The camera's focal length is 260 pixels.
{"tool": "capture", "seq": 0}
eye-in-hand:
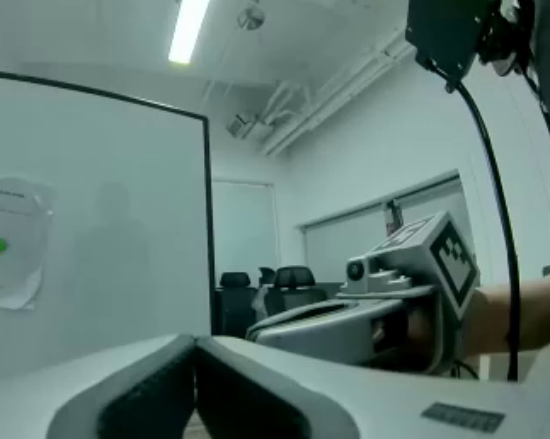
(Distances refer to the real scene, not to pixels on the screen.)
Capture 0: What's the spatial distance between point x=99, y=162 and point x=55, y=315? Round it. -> 14 inches
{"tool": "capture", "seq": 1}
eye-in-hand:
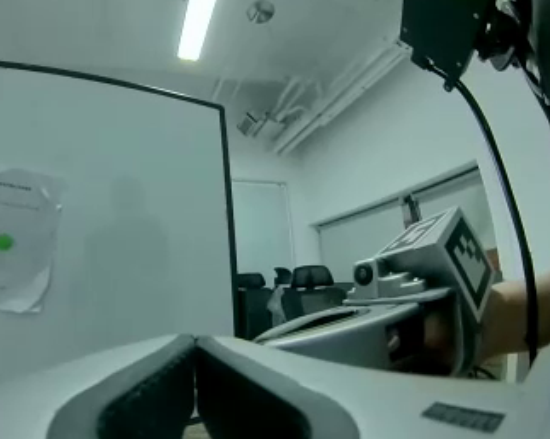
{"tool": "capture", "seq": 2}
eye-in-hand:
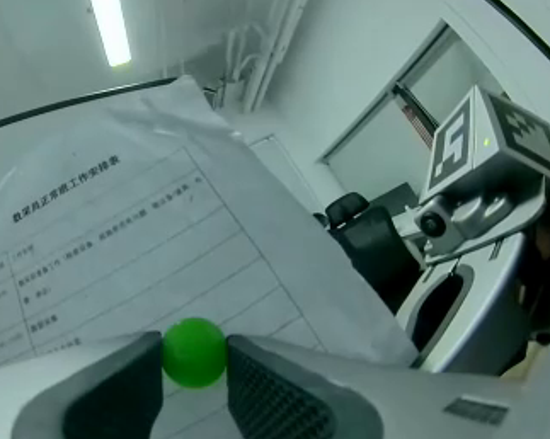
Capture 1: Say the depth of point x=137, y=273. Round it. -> 18 inches
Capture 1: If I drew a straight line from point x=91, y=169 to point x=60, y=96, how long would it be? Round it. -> 8 inches
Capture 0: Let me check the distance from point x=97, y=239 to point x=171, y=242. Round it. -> 7 inches
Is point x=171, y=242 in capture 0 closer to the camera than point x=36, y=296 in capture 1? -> nope
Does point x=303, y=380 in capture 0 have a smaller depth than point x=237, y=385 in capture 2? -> yep
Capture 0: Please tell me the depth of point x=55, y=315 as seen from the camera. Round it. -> 15 inches
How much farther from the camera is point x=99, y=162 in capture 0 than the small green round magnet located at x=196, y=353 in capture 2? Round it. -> 16 inches
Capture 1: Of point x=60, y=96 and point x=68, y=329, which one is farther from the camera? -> point x=60, y=96
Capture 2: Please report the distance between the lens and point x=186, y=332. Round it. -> 4 inches
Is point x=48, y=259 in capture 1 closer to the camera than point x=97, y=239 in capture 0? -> yep
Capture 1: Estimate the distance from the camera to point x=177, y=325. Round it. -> 20 inches
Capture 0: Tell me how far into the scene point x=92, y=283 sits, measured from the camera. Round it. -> 17 inches
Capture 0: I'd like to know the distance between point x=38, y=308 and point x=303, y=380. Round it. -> 22 inches
